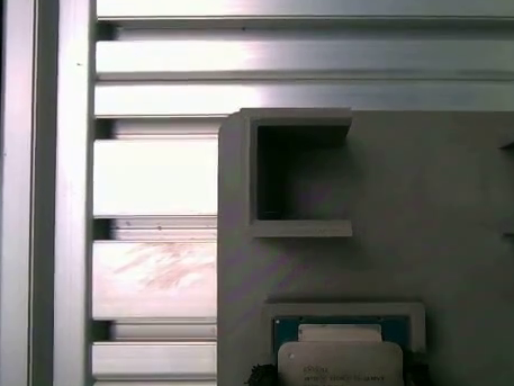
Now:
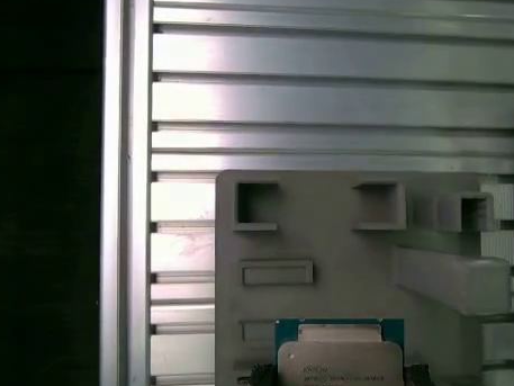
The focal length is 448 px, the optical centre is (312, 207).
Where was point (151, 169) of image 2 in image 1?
[95, 113]
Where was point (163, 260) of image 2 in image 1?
[118, 293]
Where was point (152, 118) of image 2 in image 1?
[97, 16]
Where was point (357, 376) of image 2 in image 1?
moved
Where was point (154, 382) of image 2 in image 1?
out of view
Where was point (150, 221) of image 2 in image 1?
[93, 216]
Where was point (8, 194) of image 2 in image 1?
hidden
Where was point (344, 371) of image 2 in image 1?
moved
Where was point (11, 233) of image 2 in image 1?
hidden
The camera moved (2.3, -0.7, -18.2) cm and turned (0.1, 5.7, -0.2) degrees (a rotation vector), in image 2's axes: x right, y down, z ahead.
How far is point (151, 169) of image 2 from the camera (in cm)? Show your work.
Same point in image 1: (95, 113)
Lens distortion: small
With the camera's turn undone = (95, 113) rotated by (-0.1, -5.7, 0.2) degrees = (37, 108)
Disparity in x = 37 - 151 = -114 px
Pixels from centre = 37 - 312 = -275 px
Depth = (focal length * move right - pixels from centre * move ahead) / disparity = (448 * 2.3 - (-275) * (-18.2)) / (-114) = (1030.4 - 5005) / (-114) = -3974.6 / (-114) = 34.9 cm
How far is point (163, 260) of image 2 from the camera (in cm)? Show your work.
Same point in image 1: (118, 293)
Lens distortion: small
With the camera's turn undone = (118, 293) rotated by (-0.1, -5.7, 0.2) degrees = (62, 297)
Disparity in x = 62 - 163 = -101 px
Pixels from centre = 62 - 312 = -250 px
Depth = (focal length * move right - pixels from centre * move ahead) / disparity = (448 * 2.3 - (-250) * (-18.2)) / (-101) = (1030.4 - 4550) / (-101) = -3519.6 / (-101) = 34.8 cm
